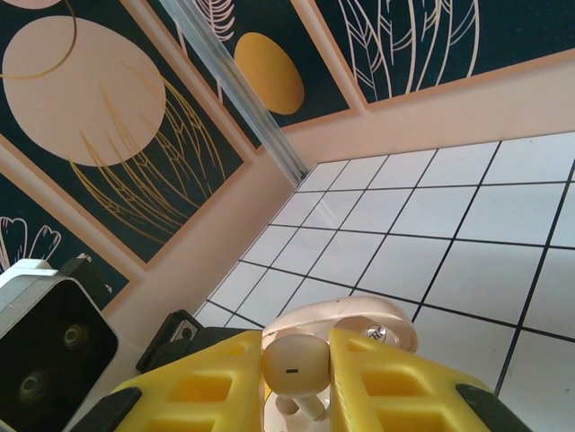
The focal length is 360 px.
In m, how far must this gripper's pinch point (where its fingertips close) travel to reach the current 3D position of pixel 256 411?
0.025

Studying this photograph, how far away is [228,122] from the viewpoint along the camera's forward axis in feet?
2.586

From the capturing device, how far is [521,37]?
420 millimetres

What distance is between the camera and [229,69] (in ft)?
2.480

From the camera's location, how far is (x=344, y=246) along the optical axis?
56.0 cm

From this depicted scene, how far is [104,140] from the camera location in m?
0.636

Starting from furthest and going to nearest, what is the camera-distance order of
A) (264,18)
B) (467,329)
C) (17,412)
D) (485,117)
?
(264,18)
(485,117)
(467,329)
(17,412)

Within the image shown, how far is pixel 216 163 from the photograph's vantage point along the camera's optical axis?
773mm

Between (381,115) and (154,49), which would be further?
(154,49)

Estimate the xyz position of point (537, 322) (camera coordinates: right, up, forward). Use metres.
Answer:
(0.228, -0.093, 0.319)

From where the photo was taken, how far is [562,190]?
0.405 metres

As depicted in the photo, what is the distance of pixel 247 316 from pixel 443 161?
0.404m

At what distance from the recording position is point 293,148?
2.820 ft

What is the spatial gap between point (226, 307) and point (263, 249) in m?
0.134

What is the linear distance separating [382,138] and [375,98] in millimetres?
84

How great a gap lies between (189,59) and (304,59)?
0.251 metres

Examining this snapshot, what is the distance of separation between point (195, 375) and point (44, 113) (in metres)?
0.669

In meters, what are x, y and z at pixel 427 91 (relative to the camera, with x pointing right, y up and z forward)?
(0.215, 0.197, 0.543)

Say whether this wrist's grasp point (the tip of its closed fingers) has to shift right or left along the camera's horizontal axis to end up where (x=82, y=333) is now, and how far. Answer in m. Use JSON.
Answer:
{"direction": "left", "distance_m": 0.074}

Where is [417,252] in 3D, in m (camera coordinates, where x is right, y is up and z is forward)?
(0.171, -0.043, 0.465)

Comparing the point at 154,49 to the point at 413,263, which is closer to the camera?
the point at 413,263

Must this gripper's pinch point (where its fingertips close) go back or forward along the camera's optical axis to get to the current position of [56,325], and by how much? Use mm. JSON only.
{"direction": "forward", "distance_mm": 22}

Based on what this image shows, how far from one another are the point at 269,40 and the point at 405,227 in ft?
1.392

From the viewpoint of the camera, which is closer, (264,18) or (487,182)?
(487,182)

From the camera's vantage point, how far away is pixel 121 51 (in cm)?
64.8

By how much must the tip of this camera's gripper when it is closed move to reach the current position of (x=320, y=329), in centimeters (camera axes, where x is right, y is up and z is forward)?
(0.8, 0.1, 1.6)

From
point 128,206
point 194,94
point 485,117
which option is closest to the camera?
point 485,117
